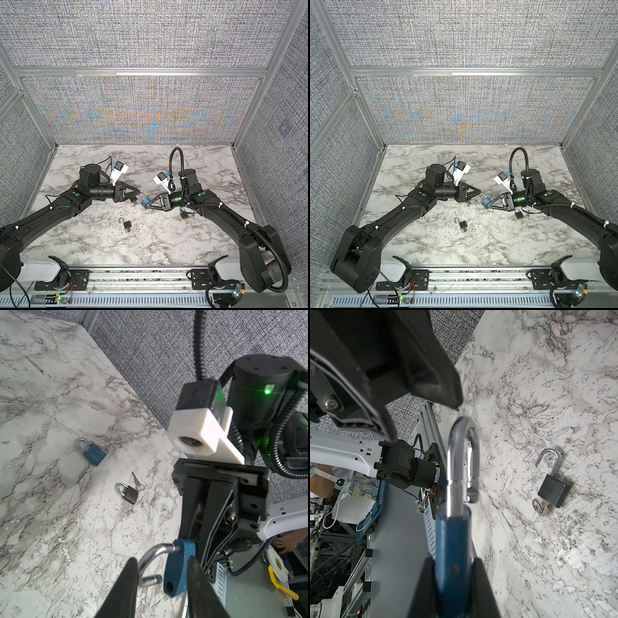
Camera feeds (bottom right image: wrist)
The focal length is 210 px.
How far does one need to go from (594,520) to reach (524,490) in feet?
0.317

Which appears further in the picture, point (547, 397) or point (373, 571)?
point (373, 571)

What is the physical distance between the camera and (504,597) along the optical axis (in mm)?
297

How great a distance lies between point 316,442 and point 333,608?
76.4 cm

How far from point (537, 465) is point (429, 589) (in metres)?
0.254

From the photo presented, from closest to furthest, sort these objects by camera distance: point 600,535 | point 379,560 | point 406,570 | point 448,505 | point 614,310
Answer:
point 448,505, point 600,535, point 614,310, point 406,570, point 379,560

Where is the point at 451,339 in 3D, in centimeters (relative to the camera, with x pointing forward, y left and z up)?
(63.6, 4.0, 36.5)

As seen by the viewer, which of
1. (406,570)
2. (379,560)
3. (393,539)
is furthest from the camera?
(379,560)

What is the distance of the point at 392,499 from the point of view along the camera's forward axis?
77.7 cm

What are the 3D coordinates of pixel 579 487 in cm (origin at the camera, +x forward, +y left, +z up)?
(24.9, -13.2, -2.5)

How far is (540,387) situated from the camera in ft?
1.092

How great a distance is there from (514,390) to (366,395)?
344 mm

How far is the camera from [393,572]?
600 mm

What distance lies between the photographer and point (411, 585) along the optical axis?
506 millimetres

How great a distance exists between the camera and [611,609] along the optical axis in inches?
7.99

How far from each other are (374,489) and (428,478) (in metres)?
0.472

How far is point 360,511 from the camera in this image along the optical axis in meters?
0.877

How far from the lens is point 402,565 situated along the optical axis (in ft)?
1.855

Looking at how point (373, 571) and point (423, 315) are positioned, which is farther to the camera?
point (373, 571)

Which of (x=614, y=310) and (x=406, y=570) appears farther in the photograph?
(x=406, y=570)

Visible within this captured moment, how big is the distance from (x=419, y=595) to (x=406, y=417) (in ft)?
2.450

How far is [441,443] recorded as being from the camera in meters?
0.569

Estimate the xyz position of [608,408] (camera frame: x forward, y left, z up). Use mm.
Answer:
(242, -165, 60)
